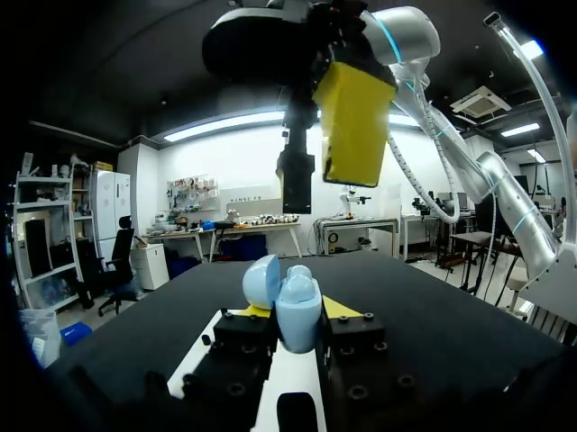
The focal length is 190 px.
Looking through the camera, point (446, 202) is about 2.10 m away.
From where the picture was taken, point (449, 260) is about 2.15 m away.
Point (190, 101) appears at a camera distance of 2.36 m.
Between point (450, 259) and point (185, 177), the one more in the foreground is point (450, 259).
The real-world distance between point (446, 202) and point (190, 101) is approximately 4.40 m.
